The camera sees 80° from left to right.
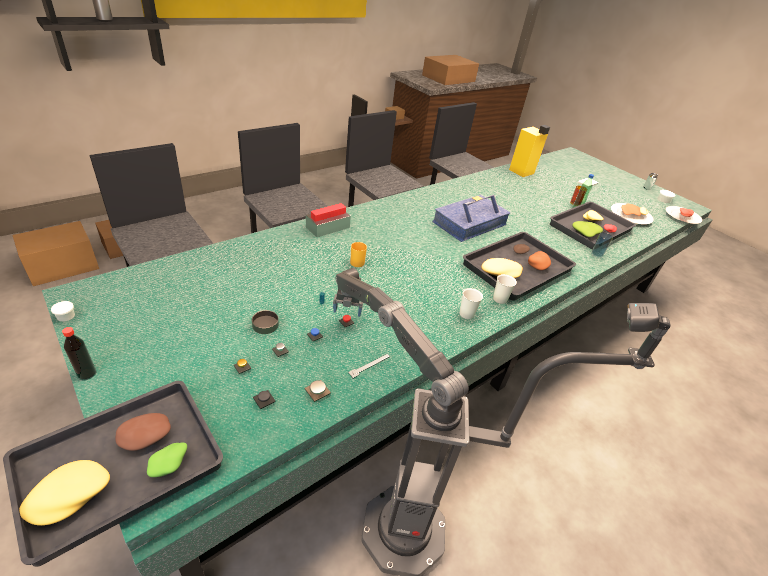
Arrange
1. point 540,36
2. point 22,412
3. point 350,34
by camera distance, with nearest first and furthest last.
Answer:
point 22,412 < point 350,34 < point 540,36

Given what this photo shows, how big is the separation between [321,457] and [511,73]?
5.108 meters

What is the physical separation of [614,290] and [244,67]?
339.9 centimetres

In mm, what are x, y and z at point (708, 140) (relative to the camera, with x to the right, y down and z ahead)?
(3343, -1520, 4698)

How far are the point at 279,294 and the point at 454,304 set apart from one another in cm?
82.6

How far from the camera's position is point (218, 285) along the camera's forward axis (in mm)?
2099

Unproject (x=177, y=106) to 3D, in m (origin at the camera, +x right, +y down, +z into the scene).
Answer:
(-1.690, -1.486, 3.733)

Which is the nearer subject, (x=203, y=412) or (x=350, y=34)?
(x=203, y=412)

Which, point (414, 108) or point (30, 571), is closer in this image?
point (30, 571)

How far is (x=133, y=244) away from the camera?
9.068 ft

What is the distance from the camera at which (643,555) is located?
215.6 centimetres

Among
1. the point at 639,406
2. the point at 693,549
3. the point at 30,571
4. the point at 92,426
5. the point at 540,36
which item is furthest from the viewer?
the point at 540,36

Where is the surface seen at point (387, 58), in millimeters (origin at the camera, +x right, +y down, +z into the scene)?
(36, -2377, 4722)

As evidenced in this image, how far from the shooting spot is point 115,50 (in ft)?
10.724

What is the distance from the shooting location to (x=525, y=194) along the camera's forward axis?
3.216 m

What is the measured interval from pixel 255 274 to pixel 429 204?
1269mm

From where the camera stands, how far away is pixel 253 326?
1.894 m

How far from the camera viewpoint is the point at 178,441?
1.482 m

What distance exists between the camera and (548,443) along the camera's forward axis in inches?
101.40

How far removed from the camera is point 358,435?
1.682 metres

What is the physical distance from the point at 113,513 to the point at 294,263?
129.7cm

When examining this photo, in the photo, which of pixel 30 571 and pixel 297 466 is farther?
pixel 30 571

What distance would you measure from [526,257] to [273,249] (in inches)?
54.88
